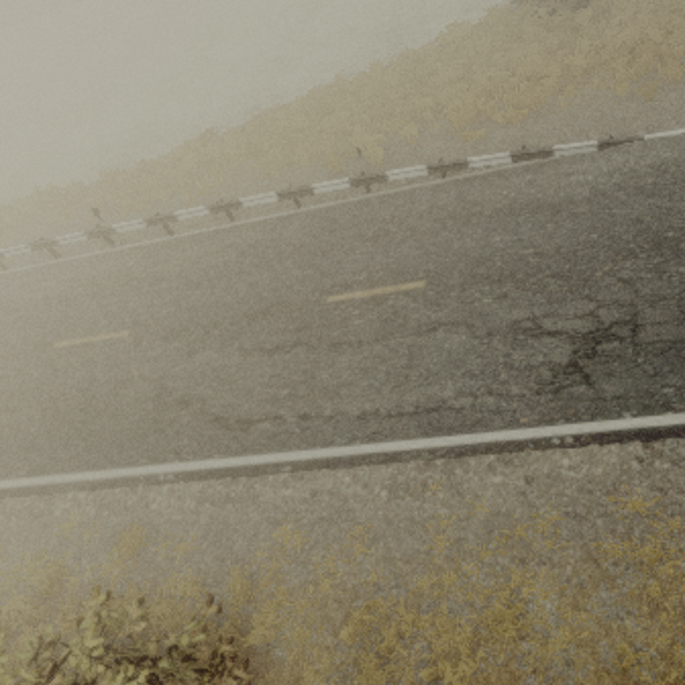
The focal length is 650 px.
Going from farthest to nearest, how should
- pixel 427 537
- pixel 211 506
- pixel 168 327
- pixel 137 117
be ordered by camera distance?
pixel 137 117, pixel 168 327, pixel 211 506, pixel 427 537

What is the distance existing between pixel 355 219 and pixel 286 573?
27.2ft

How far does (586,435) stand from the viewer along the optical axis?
10.2 m

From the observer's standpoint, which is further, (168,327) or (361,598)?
(168,327)

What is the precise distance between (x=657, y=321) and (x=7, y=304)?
1715 cm

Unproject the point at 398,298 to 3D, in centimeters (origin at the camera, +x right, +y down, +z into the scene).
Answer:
(120, -96, 1347)

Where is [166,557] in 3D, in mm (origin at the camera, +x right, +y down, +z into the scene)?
(-2925, 3557, 12125)

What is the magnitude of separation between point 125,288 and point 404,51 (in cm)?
1253

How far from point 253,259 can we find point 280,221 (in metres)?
1.49

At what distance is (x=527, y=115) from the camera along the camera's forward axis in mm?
16152

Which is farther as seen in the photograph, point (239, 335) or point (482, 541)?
point (239, 335)

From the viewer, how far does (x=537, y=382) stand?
11024 millimetres

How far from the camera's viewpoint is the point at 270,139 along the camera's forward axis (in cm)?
2074

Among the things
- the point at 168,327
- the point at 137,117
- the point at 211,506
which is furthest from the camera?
the point at 137,117

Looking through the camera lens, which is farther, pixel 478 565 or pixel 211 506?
pixel 211 506

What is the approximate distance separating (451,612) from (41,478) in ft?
29.7

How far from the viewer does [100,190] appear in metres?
21.8

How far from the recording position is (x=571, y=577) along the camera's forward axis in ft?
30.2

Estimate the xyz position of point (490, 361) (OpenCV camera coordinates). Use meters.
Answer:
(2.68, 0.30, 11.64)

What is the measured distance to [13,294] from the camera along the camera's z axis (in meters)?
19.8

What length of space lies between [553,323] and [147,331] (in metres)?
9.49
